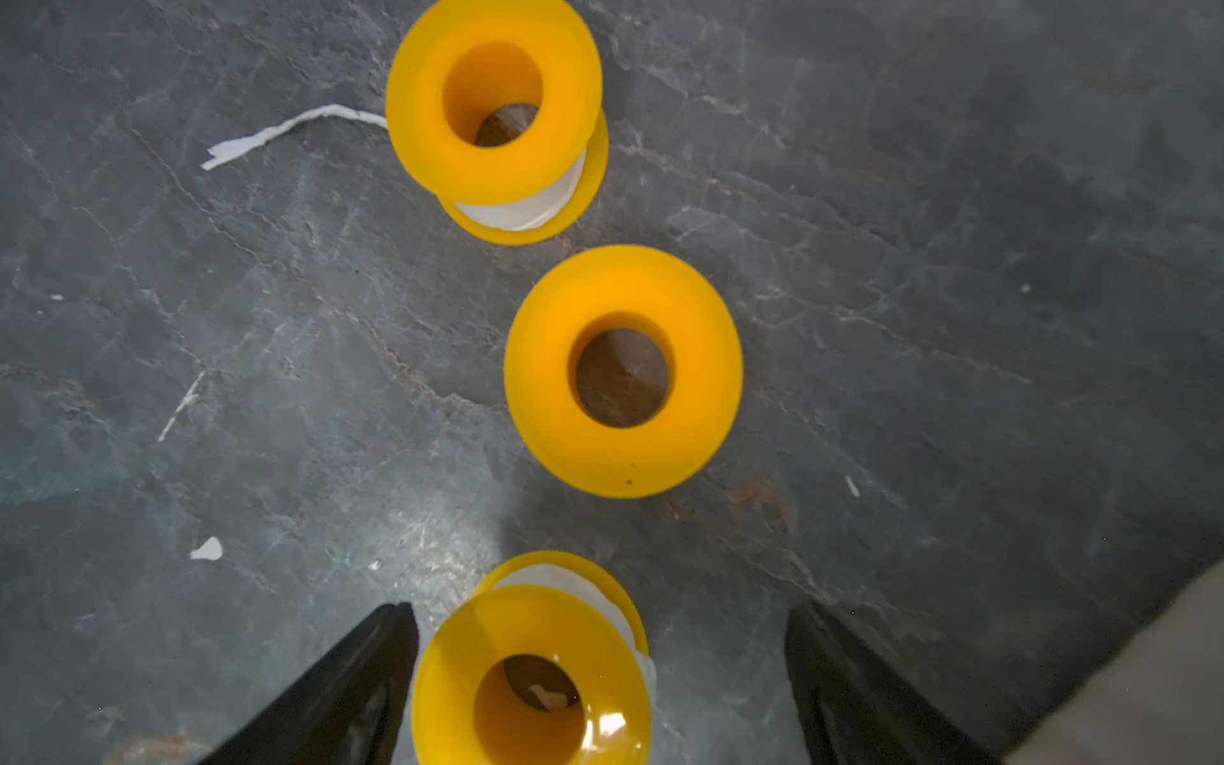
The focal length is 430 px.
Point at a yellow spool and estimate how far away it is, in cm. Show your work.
Position in the image: (618, 288)
Endpoints: (504, 371), (742, 371)
Apparent span = 742 − 504 = 238 px
Real span ≈ 5.8 cm
Distance from the camera = focal length × real span / apparent span = 430 × 5.8 / 238 = 10.5 cm
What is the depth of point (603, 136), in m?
0.132
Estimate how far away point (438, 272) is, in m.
0.135
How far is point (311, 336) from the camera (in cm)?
13.7
